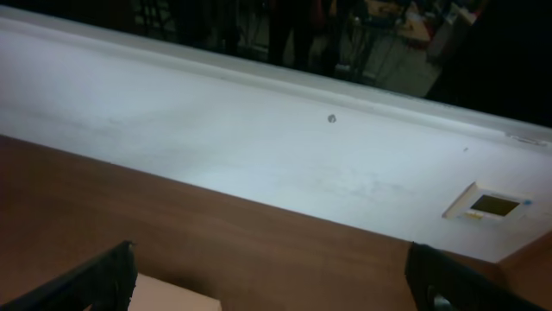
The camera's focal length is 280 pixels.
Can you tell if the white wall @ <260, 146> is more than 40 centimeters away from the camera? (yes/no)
yes

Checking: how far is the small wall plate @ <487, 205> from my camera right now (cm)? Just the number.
64.2

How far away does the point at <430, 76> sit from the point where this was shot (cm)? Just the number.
54.6

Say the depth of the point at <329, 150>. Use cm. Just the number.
64.2

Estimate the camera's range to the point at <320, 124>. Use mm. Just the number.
602

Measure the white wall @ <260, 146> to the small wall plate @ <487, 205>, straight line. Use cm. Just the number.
54.8

